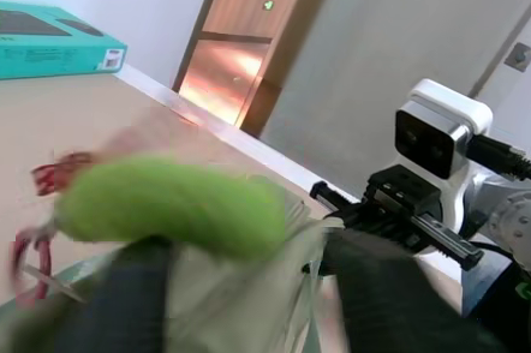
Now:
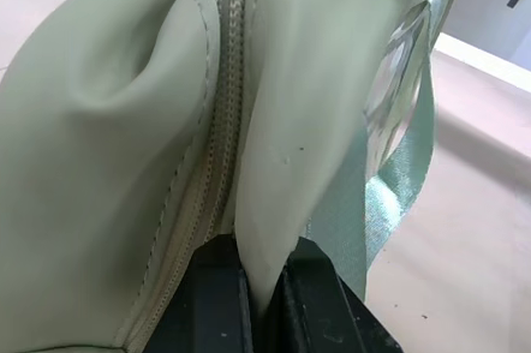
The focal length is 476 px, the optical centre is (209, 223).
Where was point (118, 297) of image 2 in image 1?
out of view
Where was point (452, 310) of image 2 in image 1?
out of view
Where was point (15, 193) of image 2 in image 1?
out of view
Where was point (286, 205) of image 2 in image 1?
out of view
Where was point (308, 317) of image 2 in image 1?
on the gripper
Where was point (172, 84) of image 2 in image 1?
out of view
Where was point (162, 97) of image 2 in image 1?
out of view
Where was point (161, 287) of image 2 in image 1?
out of view
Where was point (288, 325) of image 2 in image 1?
on the gripper
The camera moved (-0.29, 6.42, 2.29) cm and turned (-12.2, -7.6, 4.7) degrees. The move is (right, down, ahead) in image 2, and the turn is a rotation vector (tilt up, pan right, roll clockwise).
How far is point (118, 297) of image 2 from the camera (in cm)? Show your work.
In image 1: out of view, so can't triangulate
Estimated depth ≈ 10.0 cm
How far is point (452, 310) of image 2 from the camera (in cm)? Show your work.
In image 1: out of view, so can't triangulate
Estimated depth ≈ 25.9 cm
